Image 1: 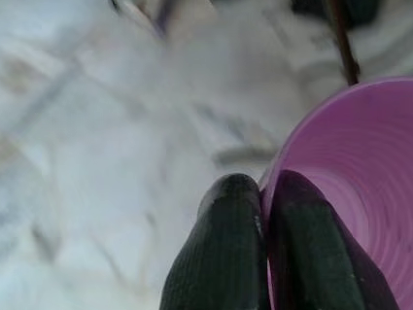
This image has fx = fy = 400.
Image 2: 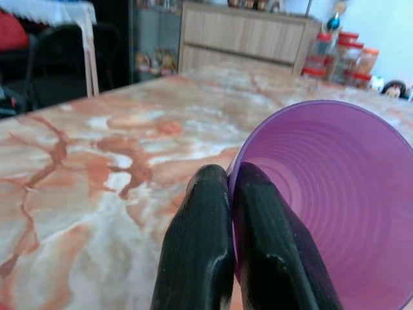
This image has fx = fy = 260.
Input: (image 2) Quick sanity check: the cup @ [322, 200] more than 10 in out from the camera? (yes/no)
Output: no
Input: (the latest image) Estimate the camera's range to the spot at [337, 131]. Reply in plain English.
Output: The camera sees the spot at [337, 131] at a depth of 4.5 in.
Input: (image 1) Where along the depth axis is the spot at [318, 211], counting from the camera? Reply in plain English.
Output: The distance between the lens and the spot at [318, 211] is 2.7 in.
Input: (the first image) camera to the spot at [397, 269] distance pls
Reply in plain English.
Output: Looking through the camera, the spot at [397, 269] is about 4.9 in away.
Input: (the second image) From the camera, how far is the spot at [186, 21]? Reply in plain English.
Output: From where the picture was taken, the spot at [186, 21] is about 51.0 in away.
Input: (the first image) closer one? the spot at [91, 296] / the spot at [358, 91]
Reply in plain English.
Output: Weighing the spot at [91, 296] against the spot at [358, 91] for camera distance, the nearer is the spot at [358, 91].
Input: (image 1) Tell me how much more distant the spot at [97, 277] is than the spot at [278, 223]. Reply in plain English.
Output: The depth of the spot at [97, 277] exceeds that of the spot at [278, 223] by 31.1 in.
